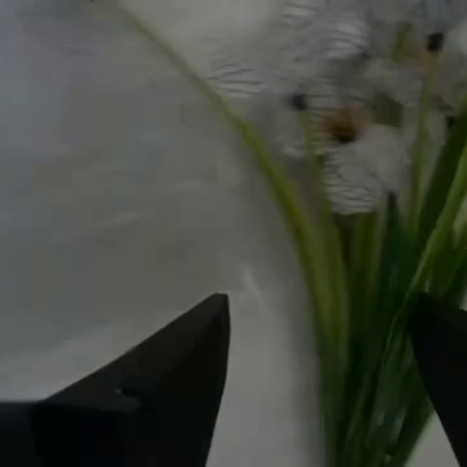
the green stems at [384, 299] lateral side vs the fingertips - right
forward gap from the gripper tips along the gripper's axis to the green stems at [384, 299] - 0.015m
